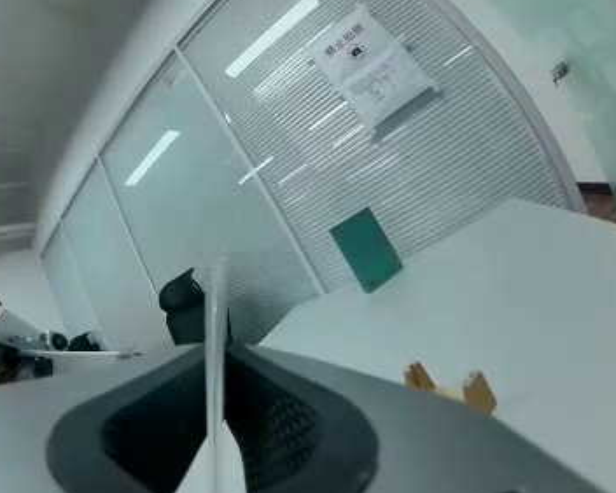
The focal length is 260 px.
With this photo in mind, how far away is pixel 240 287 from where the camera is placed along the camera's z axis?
1433mm

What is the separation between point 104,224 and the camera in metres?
1.750

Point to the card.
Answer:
(217,404)

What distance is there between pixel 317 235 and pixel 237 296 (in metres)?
0.590

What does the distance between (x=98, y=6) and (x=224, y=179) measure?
223.9 centimetres

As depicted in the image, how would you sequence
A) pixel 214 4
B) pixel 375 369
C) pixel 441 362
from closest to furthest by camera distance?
pixel 441 362, pixel 375 369, pixel 214 4

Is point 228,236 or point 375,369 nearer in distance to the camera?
point 375,369

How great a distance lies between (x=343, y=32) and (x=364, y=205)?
76.6cm

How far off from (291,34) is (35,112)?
2.994m

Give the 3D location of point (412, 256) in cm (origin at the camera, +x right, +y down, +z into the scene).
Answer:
(42.0, 4.2, 109.9)

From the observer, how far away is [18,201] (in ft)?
7.302

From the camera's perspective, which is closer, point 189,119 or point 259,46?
point 259,46

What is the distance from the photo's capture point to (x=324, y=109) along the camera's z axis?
1105 millimetres

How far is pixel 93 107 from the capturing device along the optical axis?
1527 mm

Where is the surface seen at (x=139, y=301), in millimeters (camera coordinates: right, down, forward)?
(-1284, 471, 1772)

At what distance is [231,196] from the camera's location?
1.331 meters

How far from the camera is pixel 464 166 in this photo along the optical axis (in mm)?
1008

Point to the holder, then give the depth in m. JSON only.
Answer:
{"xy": [448, 385], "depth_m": 0.379}

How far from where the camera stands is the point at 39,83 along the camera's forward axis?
4.759ft
